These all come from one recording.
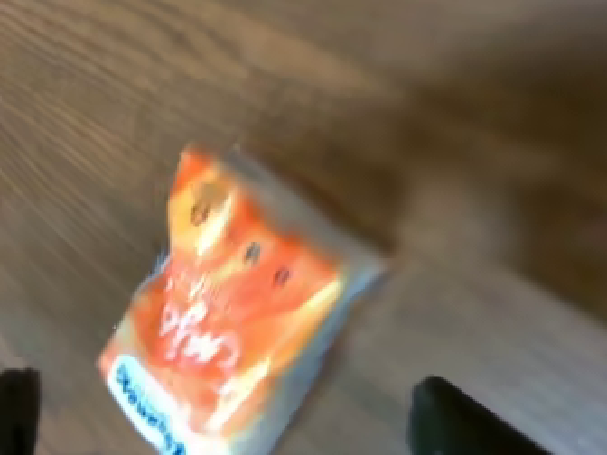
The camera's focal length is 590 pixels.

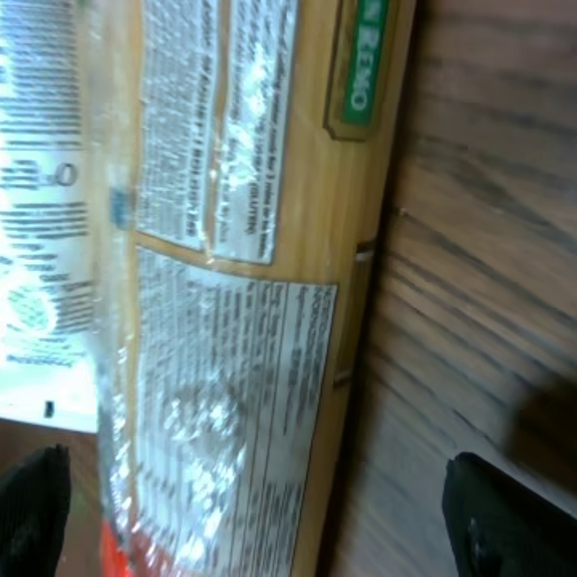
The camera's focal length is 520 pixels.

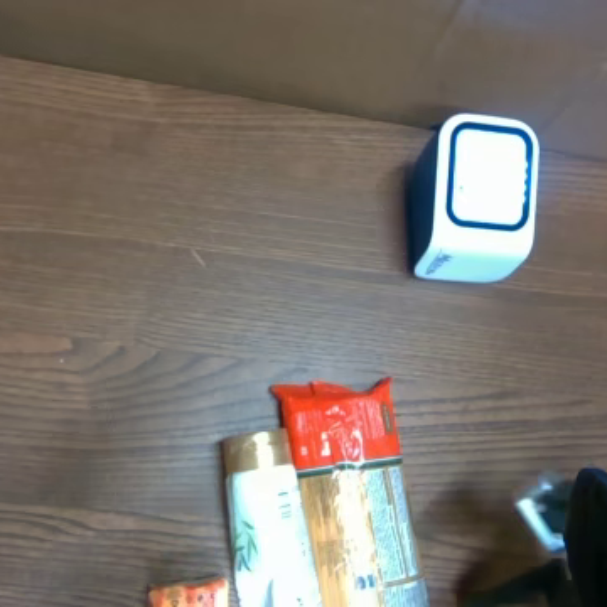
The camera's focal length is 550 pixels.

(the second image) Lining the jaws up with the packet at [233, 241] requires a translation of 0.5 cm to the left and 3.8 cm up.
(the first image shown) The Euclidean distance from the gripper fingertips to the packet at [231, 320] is 3.8 cm.
